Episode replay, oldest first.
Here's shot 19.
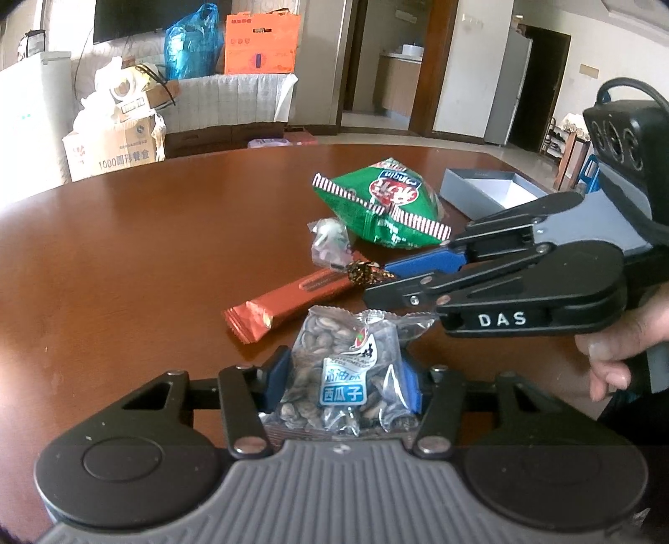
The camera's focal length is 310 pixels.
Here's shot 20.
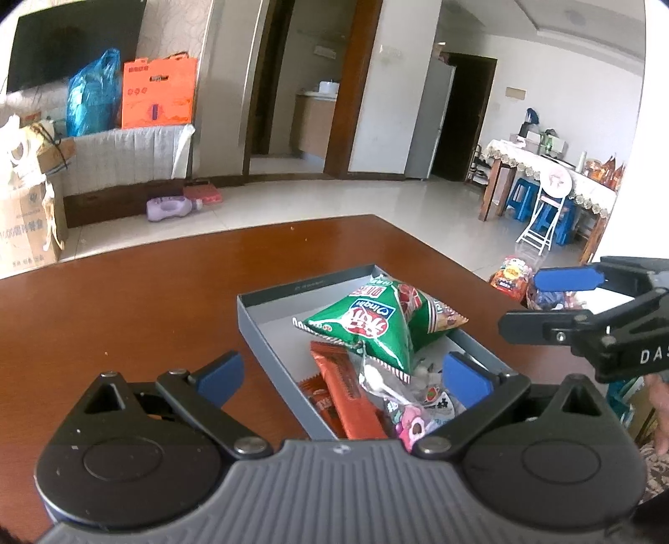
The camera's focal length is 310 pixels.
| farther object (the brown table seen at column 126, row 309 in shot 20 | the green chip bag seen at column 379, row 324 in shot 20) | The brown table |
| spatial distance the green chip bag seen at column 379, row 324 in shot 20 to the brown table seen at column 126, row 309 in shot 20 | 26 cm |
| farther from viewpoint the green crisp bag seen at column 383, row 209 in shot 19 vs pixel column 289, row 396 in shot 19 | The green crisp bag seen at column 383, row 209 in shot 19 |
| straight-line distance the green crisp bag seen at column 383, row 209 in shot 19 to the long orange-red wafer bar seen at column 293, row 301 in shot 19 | 10 cm |
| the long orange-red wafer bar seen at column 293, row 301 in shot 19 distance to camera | 21 cm |
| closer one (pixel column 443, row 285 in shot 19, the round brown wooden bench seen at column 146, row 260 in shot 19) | Pixel column 443, row 285 in shot 19 |
